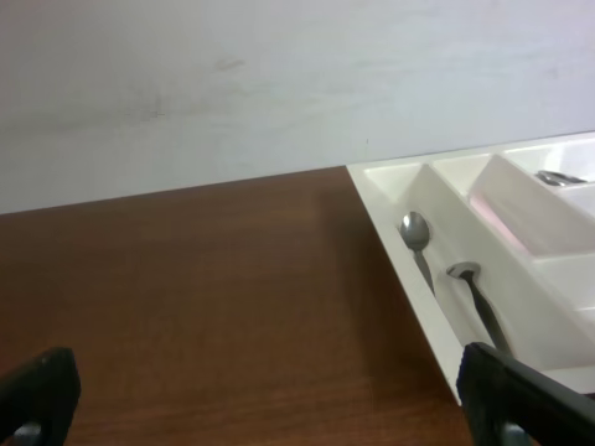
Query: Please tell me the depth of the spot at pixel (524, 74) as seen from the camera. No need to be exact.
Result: ~59 cm.
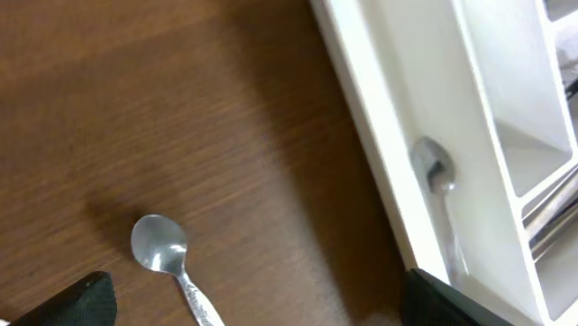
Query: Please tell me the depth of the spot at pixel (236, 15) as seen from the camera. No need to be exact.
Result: ~22 cm.
